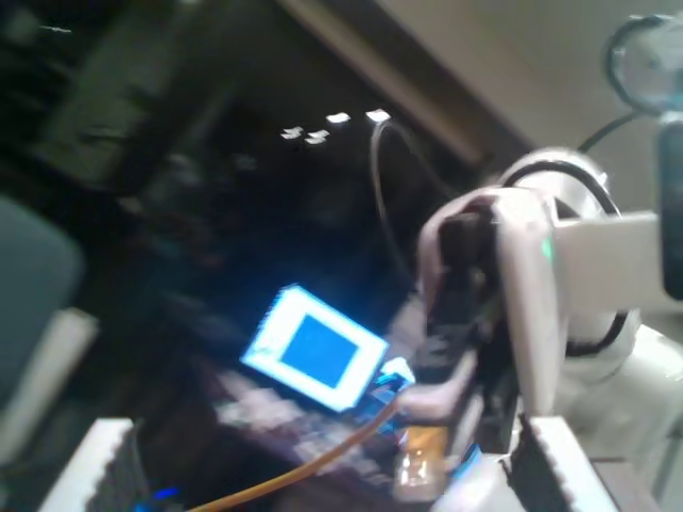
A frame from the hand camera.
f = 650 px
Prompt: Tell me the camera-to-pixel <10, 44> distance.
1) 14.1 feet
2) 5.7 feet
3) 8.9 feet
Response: 3

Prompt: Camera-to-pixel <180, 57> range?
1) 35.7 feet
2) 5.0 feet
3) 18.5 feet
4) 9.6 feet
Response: 4

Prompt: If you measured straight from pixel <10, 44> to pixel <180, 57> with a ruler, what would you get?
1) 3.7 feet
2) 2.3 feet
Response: 2

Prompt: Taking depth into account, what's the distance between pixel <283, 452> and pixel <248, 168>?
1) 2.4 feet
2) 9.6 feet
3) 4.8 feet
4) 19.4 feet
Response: 3

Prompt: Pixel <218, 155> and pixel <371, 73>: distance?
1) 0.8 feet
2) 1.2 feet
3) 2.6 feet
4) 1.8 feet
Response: 3

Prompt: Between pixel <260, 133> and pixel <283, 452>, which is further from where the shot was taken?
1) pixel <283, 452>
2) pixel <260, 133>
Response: 2

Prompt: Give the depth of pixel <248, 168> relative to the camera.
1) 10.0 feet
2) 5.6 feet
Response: 1

